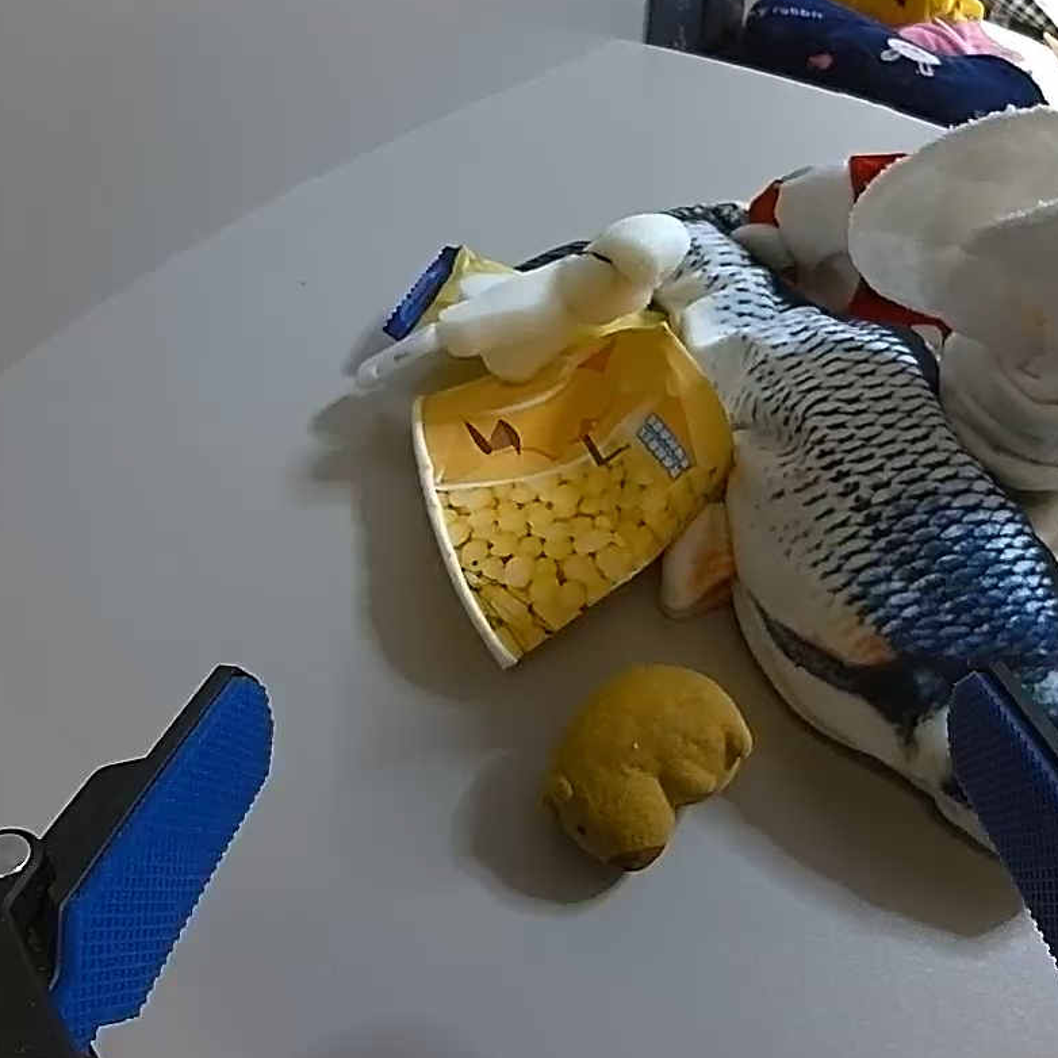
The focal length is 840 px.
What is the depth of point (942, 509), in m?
0.183
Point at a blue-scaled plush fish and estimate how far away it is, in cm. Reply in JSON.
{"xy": [862, 495], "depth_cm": 18.7}
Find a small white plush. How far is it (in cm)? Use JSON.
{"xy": [558, 292], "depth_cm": 23.4}
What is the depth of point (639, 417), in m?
0.214
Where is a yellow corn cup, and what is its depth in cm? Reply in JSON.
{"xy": [571, 509], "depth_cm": 21.0}
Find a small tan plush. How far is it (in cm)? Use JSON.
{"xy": [646, 766], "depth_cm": 16.4}
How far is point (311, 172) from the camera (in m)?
0.397
